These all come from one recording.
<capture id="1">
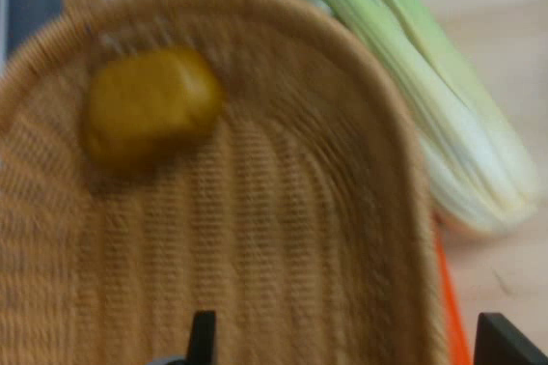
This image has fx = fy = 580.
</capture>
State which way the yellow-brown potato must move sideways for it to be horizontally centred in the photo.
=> Right
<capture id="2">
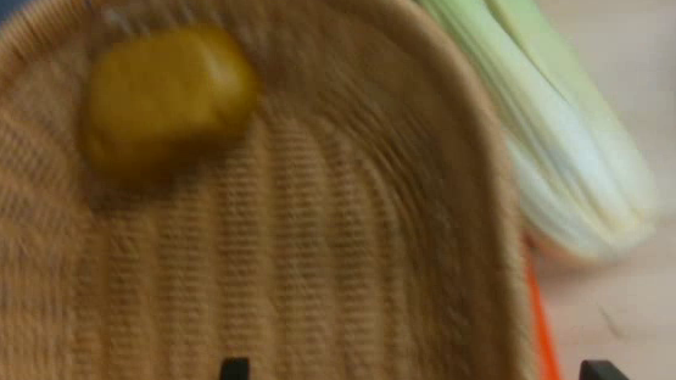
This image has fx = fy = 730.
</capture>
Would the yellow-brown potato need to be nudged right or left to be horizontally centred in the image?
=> Right
